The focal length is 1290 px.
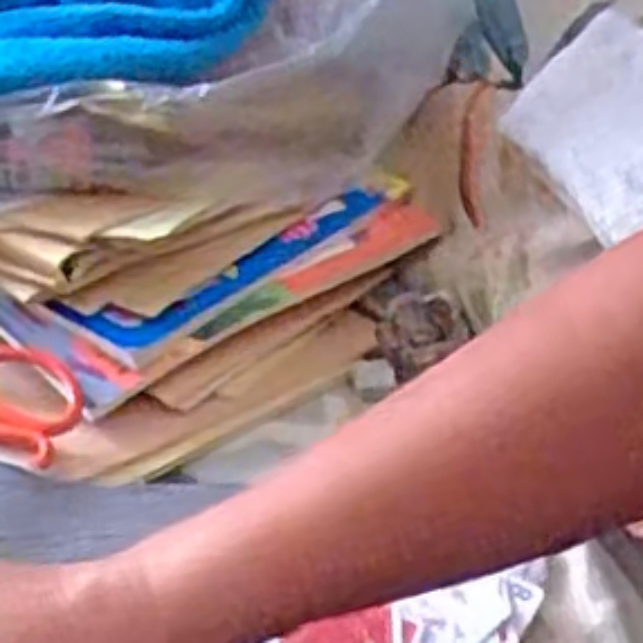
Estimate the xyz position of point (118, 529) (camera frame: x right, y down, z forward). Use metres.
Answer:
(-0.094, 0.096, 0.589)

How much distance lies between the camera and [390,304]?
75.2cm

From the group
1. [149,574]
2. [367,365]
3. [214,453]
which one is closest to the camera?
[149,574]

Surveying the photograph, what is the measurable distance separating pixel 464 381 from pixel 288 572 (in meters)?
0.08

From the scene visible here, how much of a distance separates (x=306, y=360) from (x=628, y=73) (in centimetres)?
23.4

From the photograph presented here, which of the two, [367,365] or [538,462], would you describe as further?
[367,365]

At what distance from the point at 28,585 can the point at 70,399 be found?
0.28 m

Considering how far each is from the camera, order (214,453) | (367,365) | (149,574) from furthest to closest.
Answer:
(367,365) > (214,453) > (149,574)

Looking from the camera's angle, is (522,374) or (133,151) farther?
(133,151)

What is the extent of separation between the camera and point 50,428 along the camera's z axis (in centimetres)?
62.3

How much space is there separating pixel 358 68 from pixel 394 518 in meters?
0.40

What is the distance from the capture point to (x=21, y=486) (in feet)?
1.95

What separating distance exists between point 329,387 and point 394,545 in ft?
1.04

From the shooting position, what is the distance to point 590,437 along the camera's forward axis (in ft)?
1.29

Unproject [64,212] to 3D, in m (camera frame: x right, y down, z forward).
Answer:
(-0.144, -0.061, 0.719)

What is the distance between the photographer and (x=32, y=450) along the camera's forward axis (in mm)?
613

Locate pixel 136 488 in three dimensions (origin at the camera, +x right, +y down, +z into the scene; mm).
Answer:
(-89, 81, 616)

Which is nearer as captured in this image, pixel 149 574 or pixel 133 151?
pixel 149 574

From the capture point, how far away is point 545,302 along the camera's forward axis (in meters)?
0.40

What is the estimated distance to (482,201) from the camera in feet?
2.53

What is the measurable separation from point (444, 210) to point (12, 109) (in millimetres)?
268

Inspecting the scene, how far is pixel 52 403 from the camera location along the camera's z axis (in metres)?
0.65

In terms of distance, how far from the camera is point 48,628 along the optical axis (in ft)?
1.17
